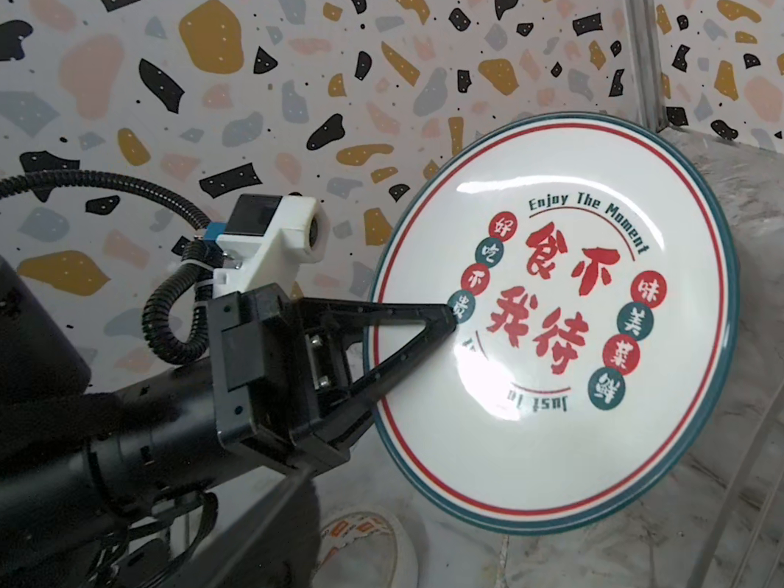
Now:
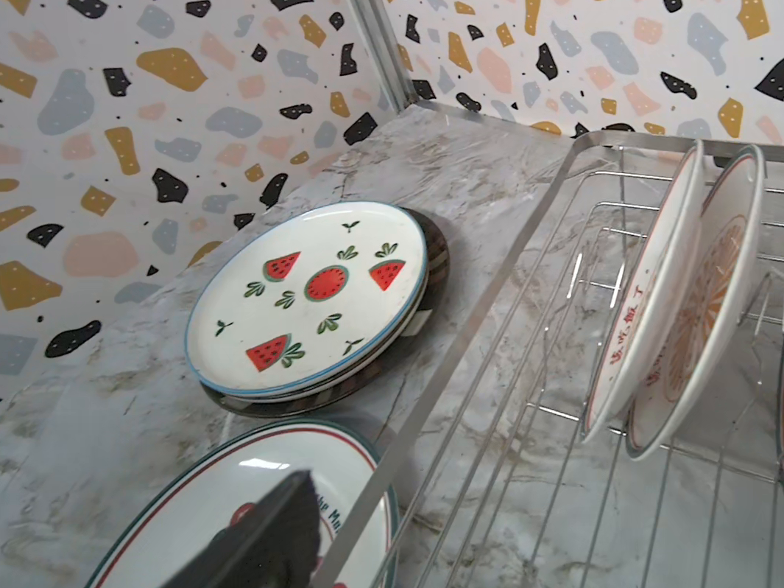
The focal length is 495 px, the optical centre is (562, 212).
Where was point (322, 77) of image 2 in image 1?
[596, 95]
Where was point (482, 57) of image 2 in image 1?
[753, 85]
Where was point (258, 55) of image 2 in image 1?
[555, 71]
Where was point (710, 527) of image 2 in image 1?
out of view
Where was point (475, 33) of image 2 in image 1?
[751, 61]
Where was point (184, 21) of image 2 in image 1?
[513, 38]
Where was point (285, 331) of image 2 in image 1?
hidden
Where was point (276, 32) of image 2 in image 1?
[571, 54]
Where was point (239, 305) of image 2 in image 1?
hidden
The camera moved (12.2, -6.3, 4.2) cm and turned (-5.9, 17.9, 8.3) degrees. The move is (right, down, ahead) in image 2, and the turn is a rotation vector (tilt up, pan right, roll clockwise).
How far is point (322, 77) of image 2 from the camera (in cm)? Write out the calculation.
Same point in image 1: (596, 95)
Lens distortion: small, but non-square pixels can throw off triangulation
Depth by eye: about 70.1 cm
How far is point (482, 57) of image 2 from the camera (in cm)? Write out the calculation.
Same point in image 1: (753, 85)
Lens distortion: small, but non-square pixels can throw off triangulation
Depth by eye: about 66.5 cm
